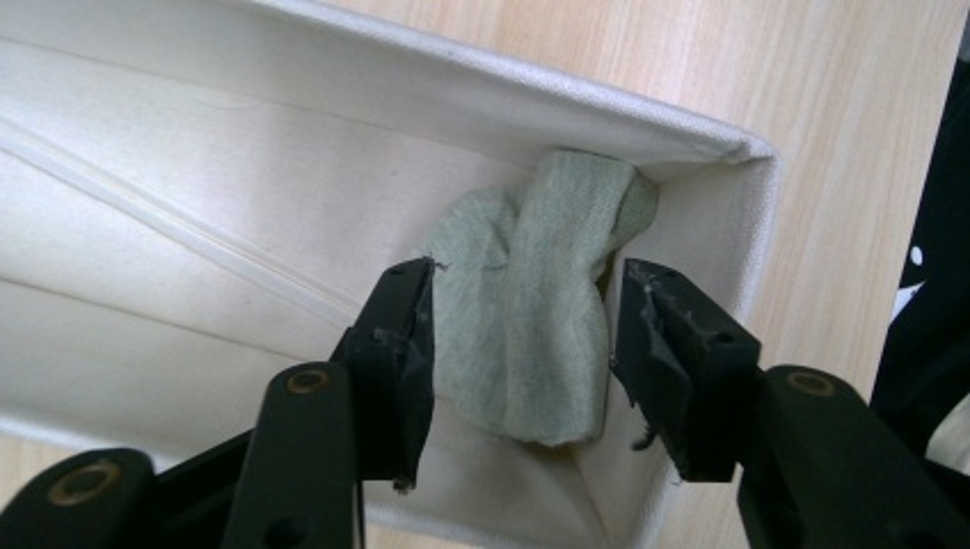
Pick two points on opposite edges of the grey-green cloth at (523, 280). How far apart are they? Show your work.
Physical size ≈ 9.2 cm
Opposite edges: (487, 429), (556, 151)
Size in pixels = √((556 − 487)² + (429 − 151)²) = 286 px
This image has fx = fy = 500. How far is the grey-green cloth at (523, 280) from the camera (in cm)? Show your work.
Distance from the camera = focal length × physical size / size in pixels = 500 × 9.2 / 286 = 16.1 cm
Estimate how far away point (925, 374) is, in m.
0.263
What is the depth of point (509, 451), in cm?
15.4
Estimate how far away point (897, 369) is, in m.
0.262
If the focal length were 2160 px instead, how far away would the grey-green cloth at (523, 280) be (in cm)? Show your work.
Distance from the camera = focal length × physical size / size in pixels = 2160 × 9.2 / 286 = 69.5 cm
